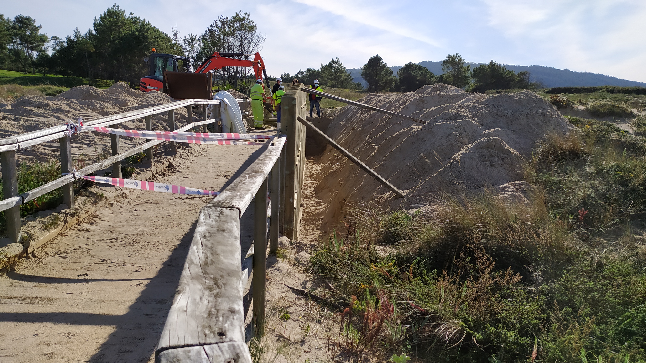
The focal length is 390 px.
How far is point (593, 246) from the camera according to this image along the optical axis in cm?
400

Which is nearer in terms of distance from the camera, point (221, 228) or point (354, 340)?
point (221, 228)

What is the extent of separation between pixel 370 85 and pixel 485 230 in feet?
157

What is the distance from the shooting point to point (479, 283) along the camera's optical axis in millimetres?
3203

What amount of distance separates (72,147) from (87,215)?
2.89m

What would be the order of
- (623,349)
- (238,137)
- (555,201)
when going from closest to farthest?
(623,349) → (555,201) → (238,137)

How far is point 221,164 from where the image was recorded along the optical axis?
28.8 feet

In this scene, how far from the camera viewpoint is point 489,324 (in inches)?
115

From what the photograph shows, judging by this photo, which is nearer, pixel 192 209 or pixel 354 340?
pixel 354 340

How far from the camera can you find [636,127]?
1152 cm

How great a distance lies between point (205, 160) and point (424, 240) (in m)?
6.26

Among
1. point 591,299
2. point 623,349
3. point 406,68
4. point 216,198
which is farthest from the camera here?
point 406,68

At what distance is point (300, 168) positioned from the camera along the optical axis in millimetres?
8023

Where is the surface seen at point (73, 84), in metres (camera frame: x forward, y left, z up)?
(36.72, 23.73, 9.21)

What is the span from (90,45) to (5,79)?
1448 cm

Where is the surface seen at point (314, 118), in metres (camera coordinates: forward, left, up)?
(17.61, 0.40, 2.85)

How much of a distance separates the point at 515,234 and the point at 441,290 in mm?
1344

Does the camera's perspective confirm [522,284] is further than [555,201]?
No

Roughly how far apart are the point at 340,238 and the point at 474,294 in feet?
6.28

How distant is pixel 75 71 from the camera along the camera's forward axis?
4803 centimetres

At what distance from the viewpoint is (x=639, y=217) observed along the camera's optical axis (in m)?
4.77

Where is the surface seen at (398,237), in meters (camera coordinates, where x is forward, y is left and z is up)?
(4.77, -0.93, -0.70)

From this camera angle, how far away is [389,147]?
870 cm
